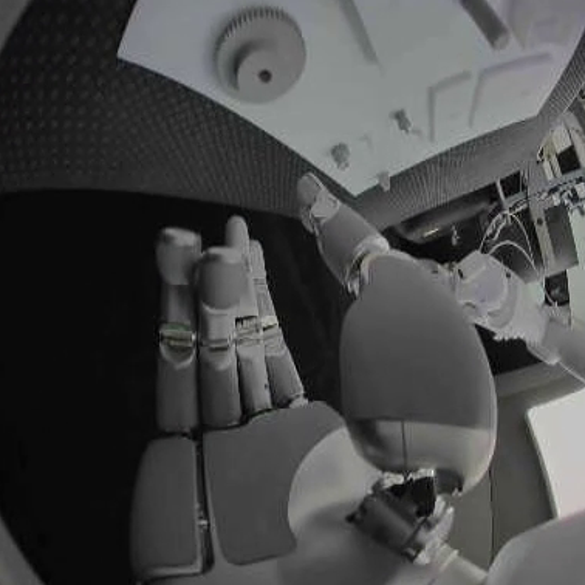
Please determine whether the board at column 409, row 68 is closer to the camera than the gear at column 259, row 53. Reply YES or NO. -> NO
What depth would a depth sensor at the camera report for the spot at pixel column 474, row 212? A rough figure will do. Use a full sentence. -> The spot at pixel column 474, row 212 sits 107 cm from the camera.
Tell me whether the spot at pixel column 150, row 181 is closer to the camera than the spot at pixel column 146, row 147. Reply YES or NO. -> NO
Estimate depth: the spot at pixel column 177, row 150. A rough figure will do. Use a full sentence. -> The distance from the camera to the spot at pixel column 177, row 150 is 17 cm.
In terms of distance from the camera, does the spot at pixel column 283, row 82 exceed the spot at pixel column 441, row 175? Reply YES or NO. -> NO
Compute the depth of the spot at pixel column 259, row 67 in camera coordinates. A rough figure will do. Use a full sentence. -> In camera coordinates, the spot at pixel column 259, row 67 has a depth of 10 cm.
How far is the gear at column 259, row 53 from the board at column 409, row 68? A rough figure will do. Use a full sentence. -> The 3D distance between the gear at column 259, row 53 and the board at column 409, row 68 comes to 14 cm.
